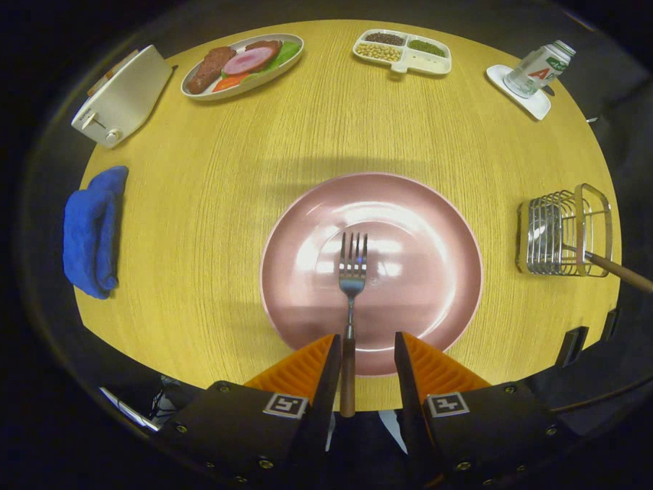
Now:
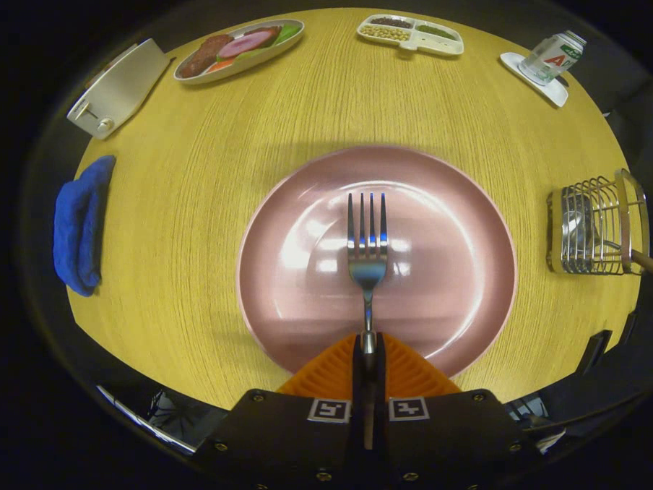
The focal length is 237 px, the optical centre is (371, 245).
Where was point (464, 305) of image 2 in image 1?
[438, 302]
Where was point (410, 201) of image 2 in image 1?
[394, 217]
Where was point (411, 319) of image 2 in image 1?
[397, 313]
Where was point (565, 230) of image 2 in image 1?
[531, 237]
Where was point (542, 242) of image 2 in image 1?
[511, 247]
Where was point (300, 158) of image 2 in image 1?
[305, 179]
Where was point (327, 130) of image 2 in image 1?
[327, 154]
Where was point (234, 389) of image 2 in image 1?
[248, 375]
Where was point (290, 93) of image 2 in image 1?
[293, 117]
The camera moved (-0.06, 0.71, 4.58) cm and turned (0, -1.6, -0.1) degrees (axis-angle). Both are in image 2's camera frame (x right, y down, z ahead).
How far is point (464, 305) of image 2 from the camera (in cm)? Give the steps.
Match in image 1: (438, 302)
Lens distortion: too large to triangulate
Depth ≈ 17.4 cm
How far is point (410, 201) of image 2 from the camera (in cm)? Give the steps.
Match in image 1: (394, 217)
Lens distortion: too large to triangulate
Depth ≈ 17.4 cm
